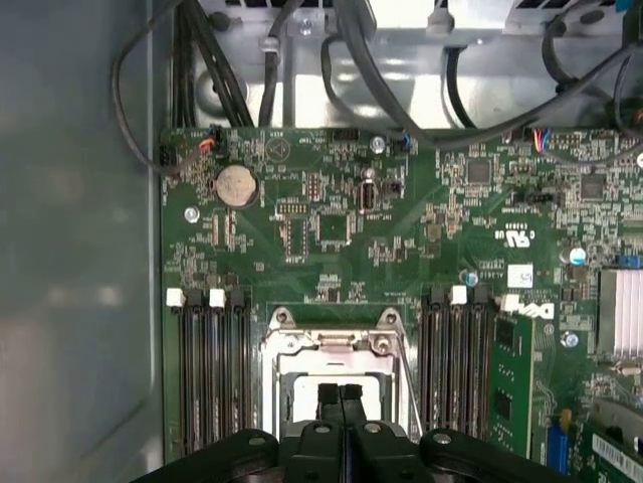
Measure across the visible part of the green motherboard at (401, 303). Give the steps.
True size ≈ 21.8 cm
Edges: (166, 301), (609, 305)
Size in the image = √((609 - 166)² + (305 - 301)²) = 443 px
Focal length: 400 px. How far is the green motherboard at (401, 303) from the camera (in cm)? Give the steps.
Depth = focal length · true size / size in the image = 400 · 21.8 / 443 = 19.7 cm
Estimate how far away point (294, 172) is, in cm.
20.3
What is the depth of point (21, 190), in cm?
11.2
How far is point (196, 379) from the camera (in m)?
0.207
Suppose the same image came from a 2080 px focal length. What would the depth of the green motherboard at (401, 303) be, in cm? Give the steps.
Depth = focal length · true size / size in the image = 2080 · 21.8 / 443 = 102.4 cm
